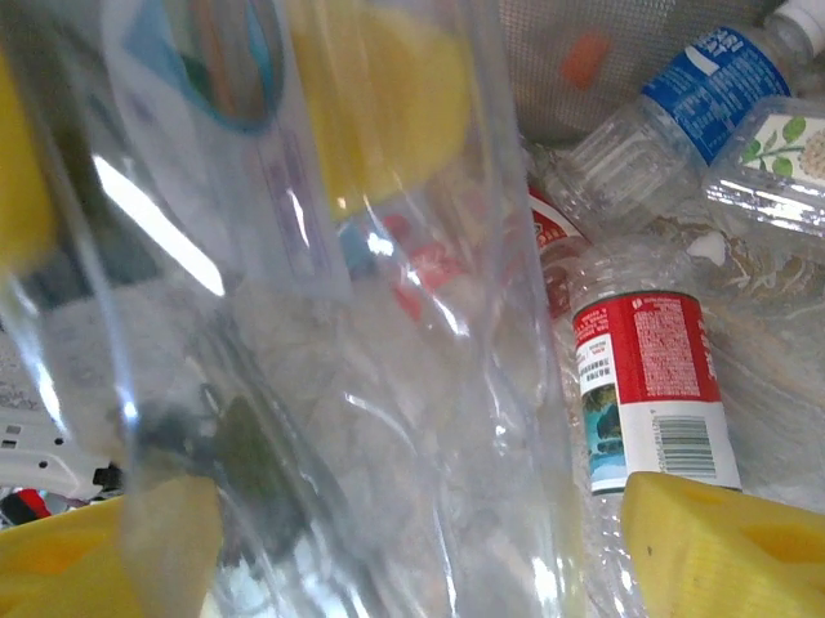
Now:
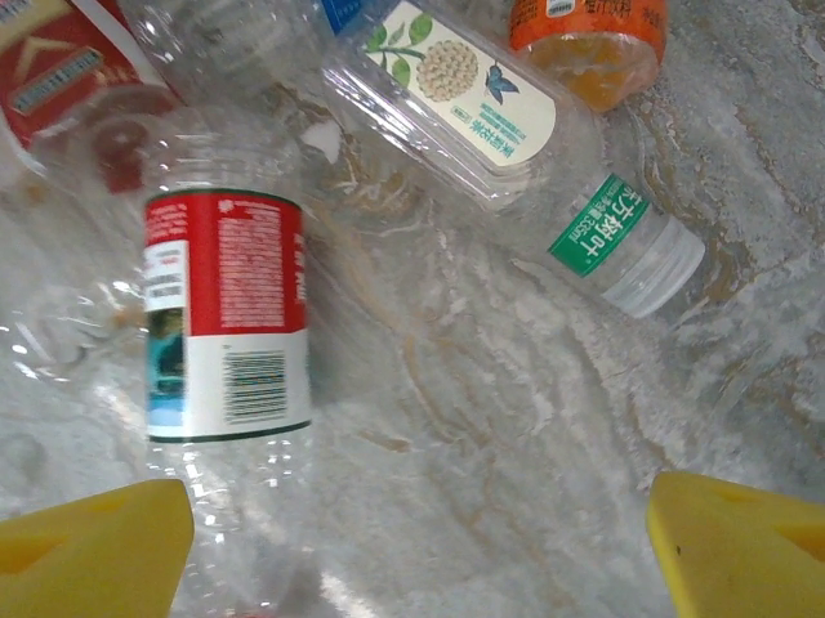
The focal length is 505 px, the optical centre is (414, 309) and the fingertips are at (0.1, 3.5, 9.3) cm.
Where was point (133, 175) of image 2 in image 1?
[561, 303]
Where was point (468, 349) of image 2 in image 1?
out of view
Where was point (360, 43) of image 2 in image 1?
[736, 158]
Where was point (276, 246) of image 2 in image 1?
[683, 330]
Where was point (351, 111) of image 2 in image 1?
[736, 212]
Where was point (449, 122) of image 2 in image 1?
out of view
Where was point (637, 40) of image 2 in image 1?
out of view
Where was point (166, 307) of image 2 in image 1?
[600, 384]
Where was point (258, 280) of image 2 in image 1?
[672, 357]
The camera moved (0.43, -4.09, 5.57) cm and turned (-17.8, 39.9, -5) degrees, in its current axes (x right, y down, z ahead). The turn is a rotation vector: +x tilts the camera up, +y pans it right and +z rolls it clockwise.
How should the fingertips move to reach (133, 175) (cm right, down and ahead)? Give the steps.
Same point in image 1: (561, 303)
Lens distortion: too large to triangulate
Depth ~ 23.2 cm
Right of the camera = (x - centre x) * depth / focal length = (133 - 414) * 23.2 / 505 = -12.9 cm
Down from the camera = (y - centre y) * depth / focal length = (175 - 309) * 23.2 / 505 = -6.2 cm
Offset = (right, down, depth) - fingertips = (-12.9, -6.2, 23.2) - (0.1, 3.5, 9.3) = (-13.0, -9.7, 13.9) cm
Between the fingers? no
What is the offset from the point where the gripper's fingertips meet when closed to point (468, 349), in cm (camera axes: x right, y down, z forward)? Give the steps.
Same point in image 1: out of view, so can't triangulate
Depth ~ 23.4 cm
Right of the camera = (x - centre x) * depth / focal length = (468 - 414) * 23.4 / 505 = 2.5 cm
Down from the camera = (y - centre y) * depth / focal length = (349 - 309) * 23.4 / 505 = 1.9 cm
Offset = (right, down, depth) - fingertips = (2.5, 1.9, 23.4) - (0.1, 3.5, 9.3) = (2.4, -1.6, 14.1) cm
Between the fingers? no
